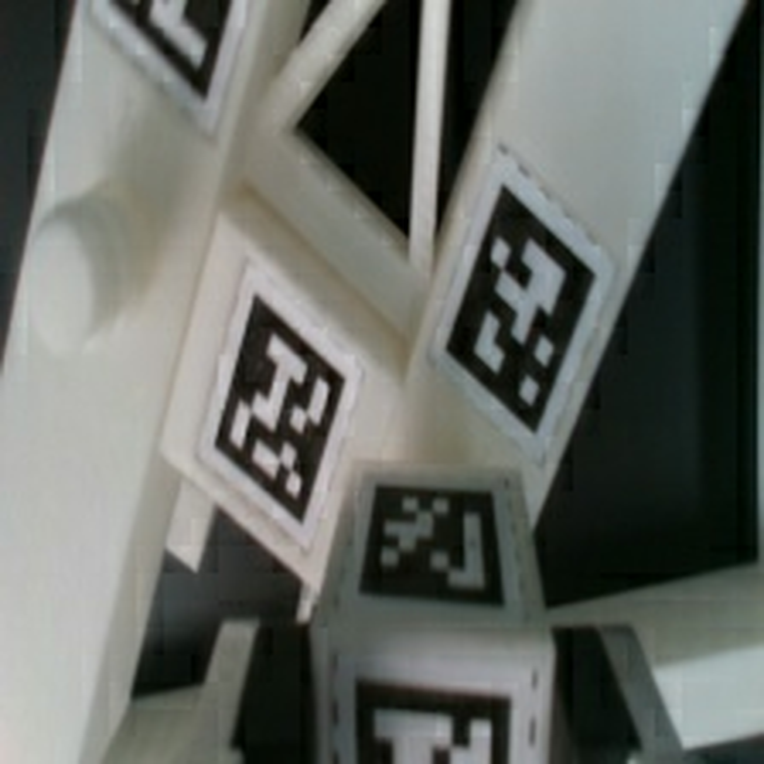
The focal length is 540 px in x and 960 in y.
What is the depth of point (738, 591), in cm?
20.1
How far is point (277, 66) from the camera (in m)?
0.110
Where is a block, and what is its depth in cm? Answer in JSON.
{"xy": [284, 380], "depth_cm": 10.8}
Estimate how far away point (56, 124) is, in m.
0.102
